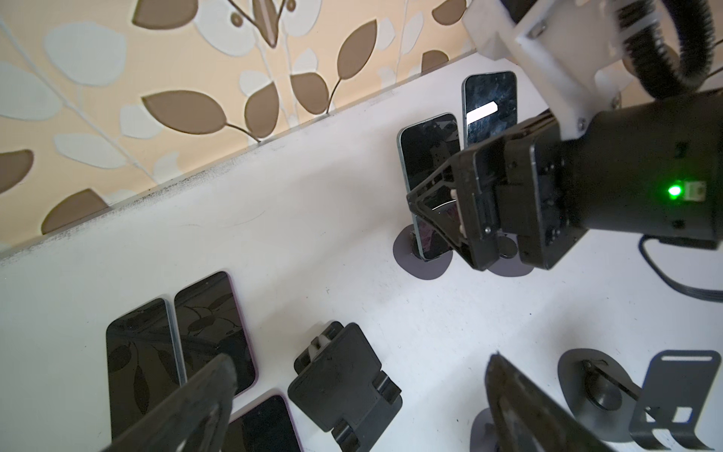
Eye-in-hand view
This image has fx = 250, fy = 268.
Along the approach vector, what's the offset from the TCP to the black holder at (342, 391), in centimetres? 6.7 centimetres
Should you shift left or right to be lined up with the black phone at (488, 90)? right
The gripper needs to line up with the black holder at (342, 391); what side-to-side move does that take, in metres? left: 0.015 metres
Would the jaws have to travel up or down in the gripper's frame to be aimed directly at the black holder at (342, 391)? down
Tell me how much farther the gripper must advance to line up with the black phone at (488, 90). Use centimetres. 28.7 centimetres
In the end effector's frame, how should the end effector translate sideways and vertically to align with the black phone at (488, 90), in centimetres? right: 15.8 centimetres; up: 8.6 centimetres
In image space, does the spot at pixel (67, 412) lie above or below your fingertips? below
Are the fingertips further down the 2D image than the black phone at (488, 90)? yes
